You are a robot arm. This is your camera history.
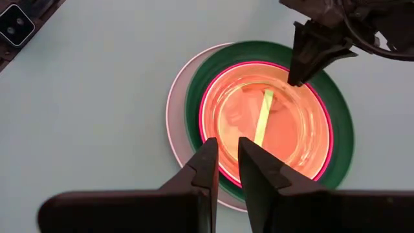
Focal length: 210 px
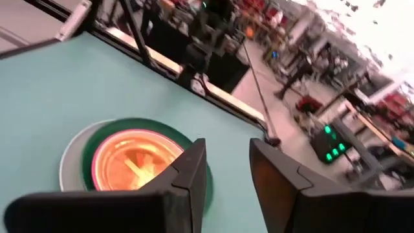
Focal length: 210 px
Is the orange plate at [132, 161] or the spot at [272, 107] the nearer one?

the orange plate at [132, 161]

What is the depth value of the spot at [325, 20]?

463.7 centimeters

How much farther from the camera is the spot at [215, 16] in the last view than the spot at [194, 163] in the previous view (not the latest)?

41.7 centimeters

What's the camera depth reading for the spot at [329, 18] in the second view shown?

459.7 centimeters

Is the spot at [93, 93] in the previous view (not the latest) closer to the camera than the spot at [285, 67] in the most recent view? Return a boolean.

true

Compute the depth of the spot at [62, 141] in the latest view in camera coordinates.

37.5 centimeters

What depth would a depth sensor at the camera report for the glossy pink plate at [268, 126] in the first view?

31.6 centimeters

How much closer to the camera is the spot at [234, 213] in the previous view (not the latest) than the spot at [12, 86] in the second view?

12.6 centimeters

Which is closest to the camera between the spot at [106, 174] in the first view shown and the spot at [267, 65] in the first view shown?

the spot at [106, 174] in the first view shown

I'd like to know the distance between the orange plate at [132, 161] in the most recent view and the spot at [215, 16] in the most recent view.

37.2 centimeters

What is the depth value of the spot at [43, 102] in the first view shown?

29.0 centimeters

